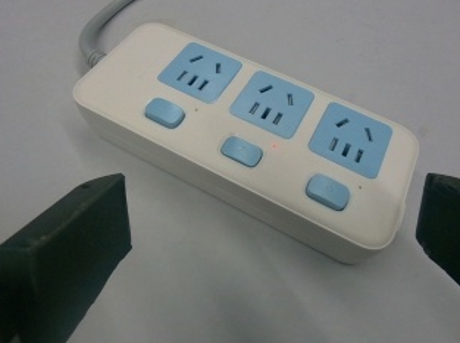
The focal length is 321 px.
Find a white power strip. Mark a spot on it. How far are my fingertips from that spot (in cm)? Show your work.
Where the fingertips would meet: at (270, 185), depth ~ 11.2 cm
White power strip: at (250, 135), depth ~ 14.9 cm
Ahead = object depth - fingertip depth = 14.9 - 11.2 = 3.7 cm
Right of the fingertips ~ -0.6 cm
Down from the fingertips ~ -2.1 cm
Total distance = sqrt(ahead**2 + right**2 + down**2) = sqrt(3.7**2 + (-0.6)**2 + (-2.1)**2) = 4.3 cm
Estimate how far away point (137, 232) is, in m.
0.153
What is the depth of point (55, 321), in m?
0.064
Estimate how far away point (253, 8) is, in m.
0.242
